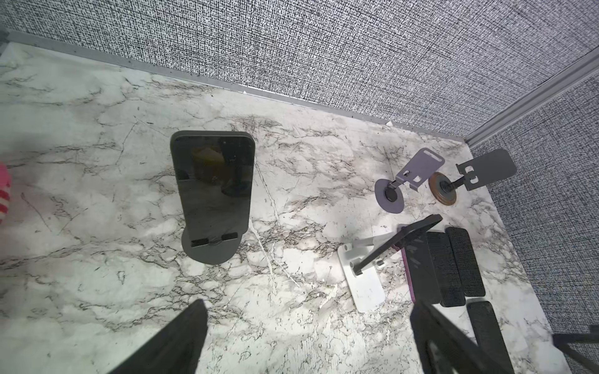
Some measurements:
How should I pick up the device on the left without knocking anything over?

Hold it gently by its side edges and lift it off its support, keeping your fingers off the screen.

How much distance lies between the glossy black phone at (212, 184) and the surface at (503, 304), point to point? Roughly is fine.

68 centimeters

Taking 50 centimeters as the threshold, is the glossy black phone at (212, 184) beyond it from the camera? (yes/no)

no

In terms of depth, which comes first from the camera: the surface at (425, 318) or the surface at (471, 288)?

the surface at (425, 318)

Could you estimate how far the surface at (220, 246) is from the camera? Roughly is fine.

32 centimeters

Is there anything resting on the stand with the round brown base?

No, that stand is empty.

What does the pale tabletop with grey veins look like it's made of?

Marble or a marble-patterned surface

